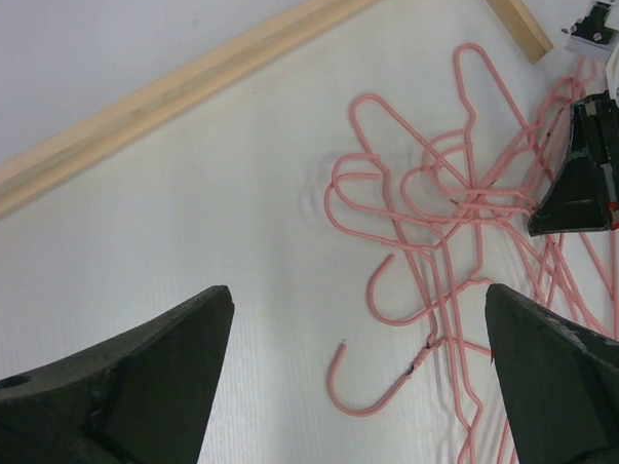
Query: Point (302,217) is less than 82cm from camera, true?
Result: yes
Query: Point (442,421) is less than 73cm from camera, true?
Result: yes
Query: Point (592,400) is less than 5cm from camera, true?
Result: no
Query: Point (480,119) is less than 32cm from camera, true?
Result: no
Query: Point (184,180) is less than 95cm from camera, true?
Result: yes
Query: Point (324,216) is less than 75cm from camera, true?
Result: yes
